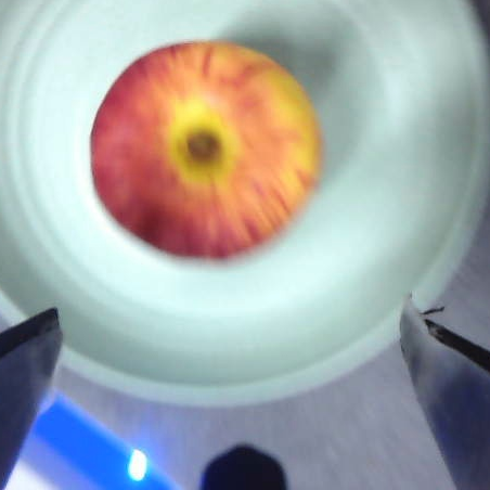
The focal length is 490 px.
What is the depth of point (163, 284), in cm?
21.3
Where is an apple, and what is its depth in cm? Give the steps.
Position in the image: (207, 138)
Edge pixels: (91, 149), (320, 149)
Apparent size = 320 - 91 = 229 px
Real size: about 6.5 cm
Distance from the camera = focal length * real size / apparent size = 490 * 6.5 / 229 = 13.9 cm
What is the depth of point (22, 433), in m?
0.107
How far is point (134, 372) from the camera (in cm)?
20.6
